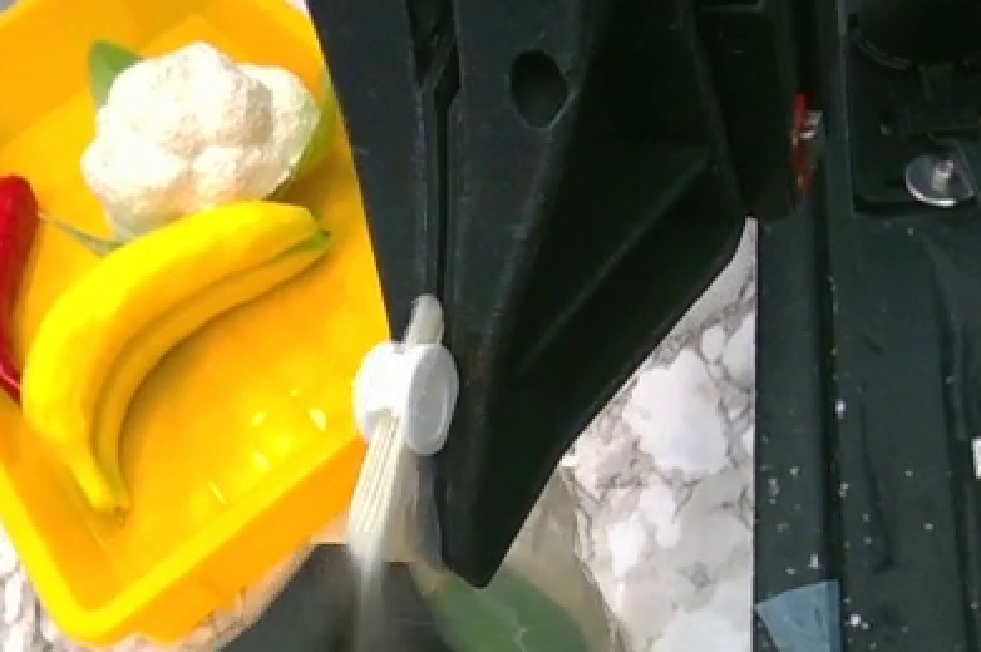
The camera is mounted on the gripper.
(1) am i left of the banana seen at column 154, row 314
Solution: Nope
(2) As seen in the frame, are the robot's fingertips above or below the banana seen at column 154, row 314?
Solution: The robot's fingertips appear below the banana seen at column 154, row 314 in the frame.
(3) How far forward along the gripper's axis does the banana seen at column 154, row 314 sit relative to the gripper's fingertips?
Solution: That'd be 24.6cm.
